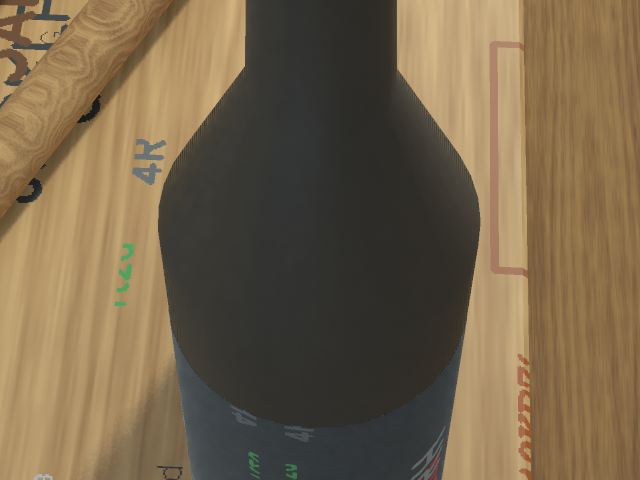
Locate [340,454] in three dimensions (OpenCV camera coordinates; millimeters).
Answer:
(5, 53, 426)

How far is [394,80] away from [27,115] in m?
0.29

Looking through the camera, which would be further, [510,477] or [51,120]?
[51,120]

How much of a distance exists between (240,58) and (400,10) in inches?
2.65

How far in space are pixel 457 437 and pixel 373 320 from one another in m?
0.21

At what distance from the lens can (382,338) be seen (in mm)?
383

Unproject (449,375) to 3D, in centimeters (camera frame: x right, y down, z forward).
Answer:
(3.3, 3.4, 43.2)

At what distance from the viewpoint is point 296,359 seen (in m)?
0.39

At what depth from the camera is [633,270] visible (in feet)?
5.54

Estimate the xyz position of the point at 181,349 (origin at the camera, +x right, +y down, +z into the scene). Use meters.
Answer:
(-0.034, 0.027, 0.423)

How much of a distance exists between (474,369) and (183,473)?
10.6 centimetres

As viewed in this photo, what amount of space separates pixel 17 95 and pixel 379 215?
29.0cm

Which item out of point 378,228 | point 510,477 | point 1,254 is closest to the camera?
point 378,228

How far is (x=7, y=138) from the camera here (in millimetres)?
611

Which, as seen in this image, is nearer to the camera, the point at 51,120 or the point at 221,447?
the point at 221,447

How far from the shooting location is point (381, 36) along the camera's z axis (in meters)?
0.33

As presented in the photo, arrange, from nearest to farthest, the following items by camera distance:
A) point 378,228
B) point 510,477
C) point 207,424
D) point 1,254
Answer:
point 378,228
point 207,424
point 510,477
point 1,254

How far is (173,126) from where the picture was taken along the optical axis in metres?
0.65

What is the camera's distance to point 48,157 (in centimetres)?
62.7

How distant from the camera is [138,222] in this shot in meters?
0.62

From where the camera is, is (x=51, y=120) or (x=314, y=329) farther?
(x=51, y=120)

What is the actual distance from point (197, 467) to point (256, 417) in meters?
0.07

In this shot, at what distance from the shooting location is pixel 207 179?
1.230 ft
